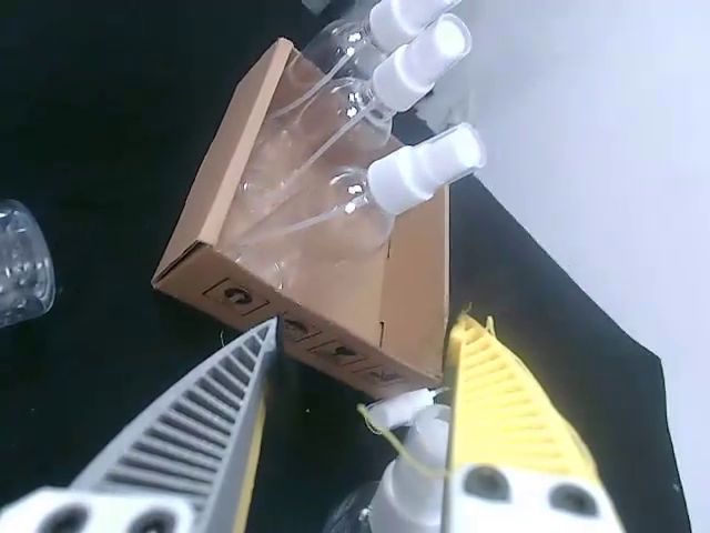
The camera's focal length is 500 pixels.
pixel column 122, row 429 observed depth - 203 mm.
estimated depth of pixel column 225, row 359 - 109 mm.
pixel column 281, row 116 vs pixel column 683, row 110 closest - Pixel column 281, row 116.
